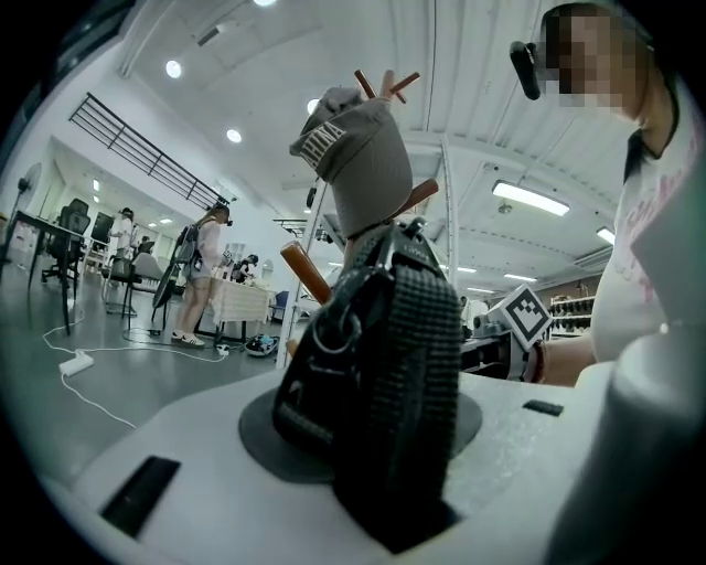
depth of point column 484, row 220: 2.53 m
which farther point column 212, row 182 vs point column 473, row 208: point column 212, row 182
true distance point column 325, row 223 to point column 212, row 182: 6.62 m
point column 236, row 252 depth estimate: 4.26 m
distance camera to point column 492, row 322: 0.19 m
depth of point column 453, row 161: 1.62 m
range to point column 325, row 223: 0.80 m
